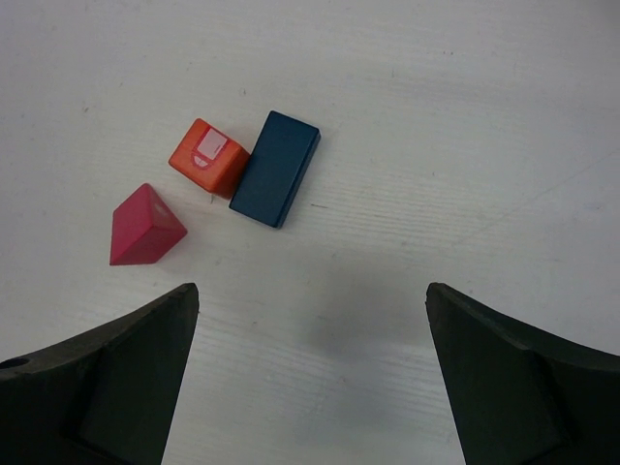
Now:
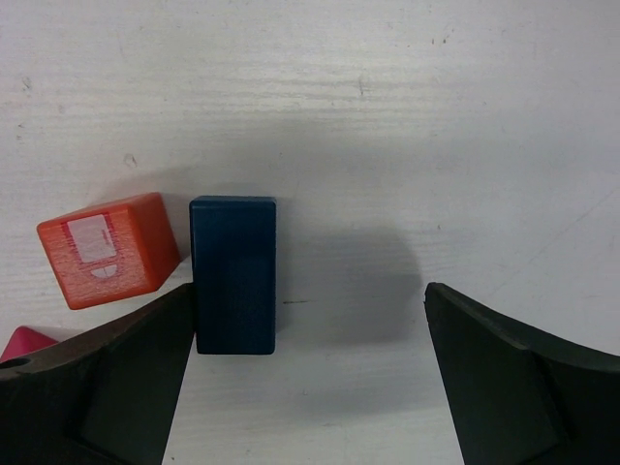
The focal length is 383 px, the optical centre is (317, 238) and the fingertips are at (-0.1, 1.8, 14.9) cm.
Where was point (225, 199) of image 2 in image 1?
[290, 120]
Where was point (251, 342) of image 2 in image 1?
[267, 213]
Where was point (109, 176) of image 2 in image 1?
[227, 99]
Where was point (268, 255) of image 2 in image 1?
[302, 156]
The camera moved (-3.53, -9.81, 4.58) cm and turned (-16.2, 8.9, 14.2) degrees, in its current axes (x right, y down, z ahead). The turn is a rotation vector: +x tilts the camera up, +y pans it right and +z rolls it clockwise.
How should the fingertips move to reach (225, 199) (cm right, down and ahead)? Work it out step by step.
Match in image 1: (290, 120)
Lens distortion: small
Corrected for the turn = (290, 120) rotated by (16.2, -8.9, -14.2) degrees = (172, 2)
Shift in y = 2 - 199 = -197 px
Pixels from centre = 2 - 238 = -236 px
Depth = (focal length · move down - pixels from centre · move ahead) / shift = (383 · (-9.81) - (-236) · 4.58) / (-197) = (-3757.23 - (-1080.88)) / (-197) = -2676.35 / (-197) = 13.6 cm
Right of the camera = (x - centre x) · depth / focal length = (225 - 317) · 13.6 / 383 = -3.3 cm
Down from the camera = (y - centre y) · depth / focal length = (199 - 238) · 13.6 / 383 = -1.4 cm
Offset = (right, down, depth) - fingertips = (-3.3, -1.4, 13.6) - (-0.1, 1.8, 14.9) = (-3.2, -3.2, -1.3) cm
Is that point where the fingertips would close? no
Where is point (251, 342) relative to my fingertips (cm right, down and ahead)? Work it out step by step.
Match in image 1: (267, 213)
Lens distortion: small
Corrected for the turn = (267, 213) rotated by (16.2, -8.9, -14.2) degrees = (181, 120)
Shift in y = 120 - 342 = -222 px
Pixels from centre = 120 - 238 = -118 px
Depth = (focal length · move down - pixels from centre · move ahead) / shift = (383 · (-9.81) - (-118) · 4.58) / (-222) = (-3757.23 - (-540.44)) / (-222) = -3216.79 / (-222) = 14.5 cm
Right of the camera = (x - centre x) · depth / focal length = (251 - 317) · 14.5 / 383 = -2.5 cm
Down from the camera = (y - centre y) · depth / focal length = (342 - 238) · 14.5 / 383 = 3.9 cm
Offset = (right, down, depth) - fingertips = (-2.5, 3.9, 14.5) - (-0.1, 1.8, 14.9) = (-2.4, 2.1, -0.4) cm
Is that point where the fingertips would close? maybe
